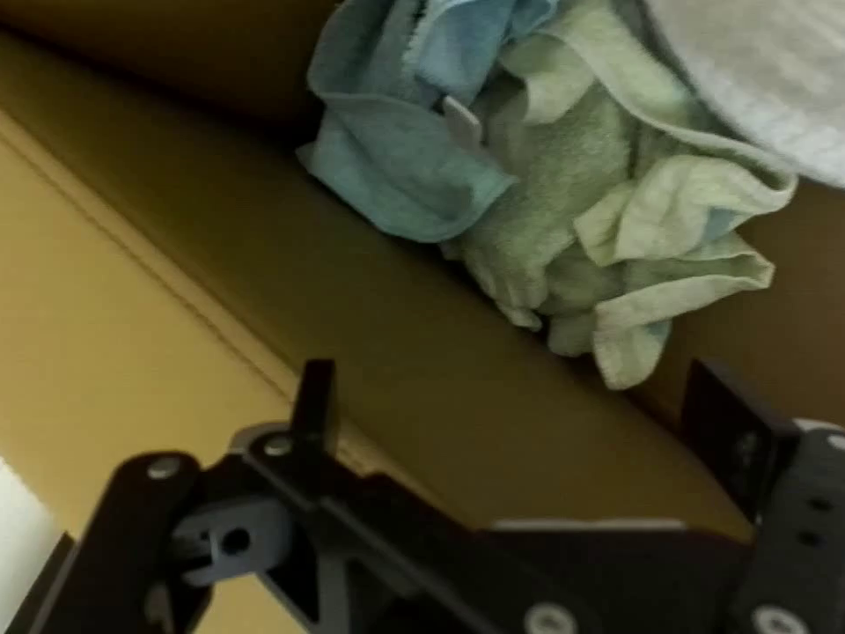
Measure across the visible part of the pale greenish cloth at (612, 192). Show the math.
Real size ≈ 13.5 cm
Endpoints: (503, 310), (697, 102)
Size in the image = √((697 - 503)² + (310 - 102)²) = 284 px
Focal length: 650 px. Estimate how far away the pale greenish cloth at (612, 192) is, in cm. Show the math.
Distance = focal length × real size / size in the image = 650 × 13.5 / 284 = 30.9 cm
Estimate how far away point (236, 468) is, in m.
0.116
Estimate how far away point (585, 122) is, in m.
0.312
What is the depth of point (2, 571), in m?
0.969
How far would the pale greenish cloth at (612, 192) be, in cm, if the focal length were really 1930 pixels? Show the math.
Distance = focal length × real size / size in the image = 1930 × 13.5 / 284 = 91.7 cm
